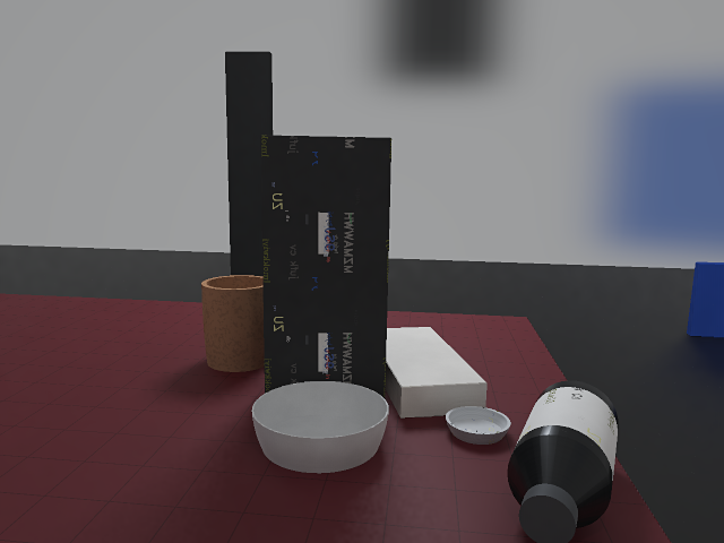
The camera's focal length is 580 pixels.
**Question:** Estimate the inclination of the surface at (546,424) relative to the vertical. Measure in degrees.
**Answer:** About 69 degrees

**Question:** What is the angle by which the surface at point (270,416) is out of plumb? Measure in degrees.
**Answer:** About 16 degrees

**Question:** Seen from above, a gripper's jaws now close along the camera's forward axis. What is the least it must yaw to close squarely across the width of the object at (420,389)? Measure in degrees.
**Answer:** About 80 degrees

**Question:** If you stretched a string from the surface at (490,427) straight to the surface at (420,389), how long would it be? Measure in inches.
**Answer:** About 2.6 inches

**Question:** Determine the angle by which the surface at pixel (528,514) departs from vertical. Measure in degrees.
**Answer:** About 0 degrees

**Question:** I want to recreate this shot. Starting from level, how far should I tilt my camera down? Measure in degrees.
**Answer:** About 11 degrees

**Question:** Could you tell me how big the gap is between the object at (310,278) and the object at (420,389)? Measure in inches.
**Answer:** About 0.2 inches

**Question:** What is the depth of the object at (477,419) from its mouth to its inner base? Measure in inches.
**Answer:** About 0.3 inches

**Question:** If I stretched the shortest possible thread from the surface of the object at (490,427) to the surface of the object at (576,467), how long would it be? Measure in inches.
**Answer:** About 0.9 inches

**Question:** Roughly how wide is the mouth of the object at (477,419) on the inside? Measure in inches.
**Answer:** About 1.9 inches

